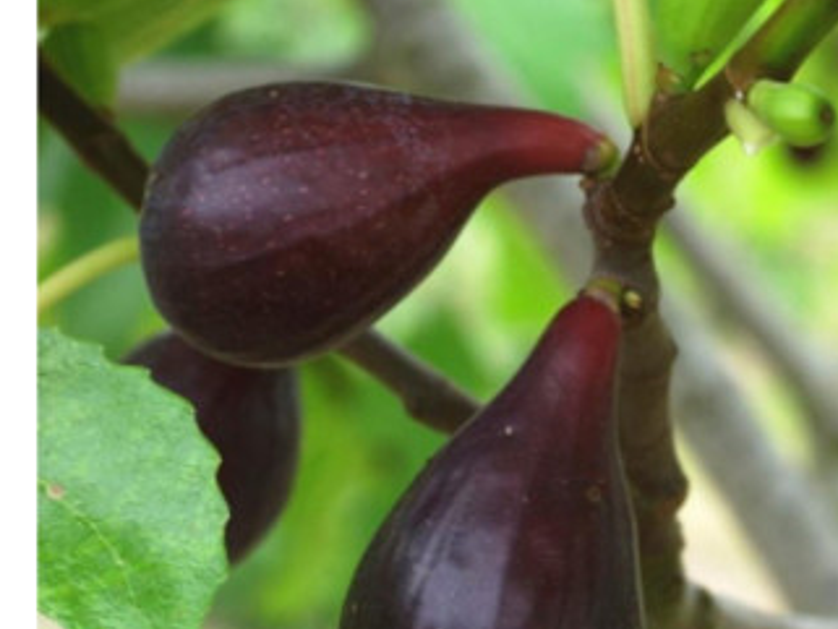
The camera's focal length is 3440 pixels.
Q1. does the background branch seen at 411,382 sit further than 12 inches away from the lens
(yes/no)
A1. Yes.

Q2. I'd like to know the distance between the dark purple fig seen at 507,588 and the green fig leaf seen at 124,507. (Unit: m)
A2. approx 0.061 metres

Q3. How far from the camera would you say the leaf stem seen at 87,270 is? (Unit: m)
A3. 0.580 metres.

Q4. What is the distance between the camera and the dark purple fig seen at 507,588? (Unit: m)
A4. 0.466 metres from the camera.

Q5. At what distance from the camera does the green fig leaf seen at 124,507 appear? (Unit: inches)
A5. Somewhere near 19.4 inches.

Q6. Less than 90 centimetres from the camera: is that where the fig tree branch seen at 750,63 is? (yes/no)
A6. Yes.

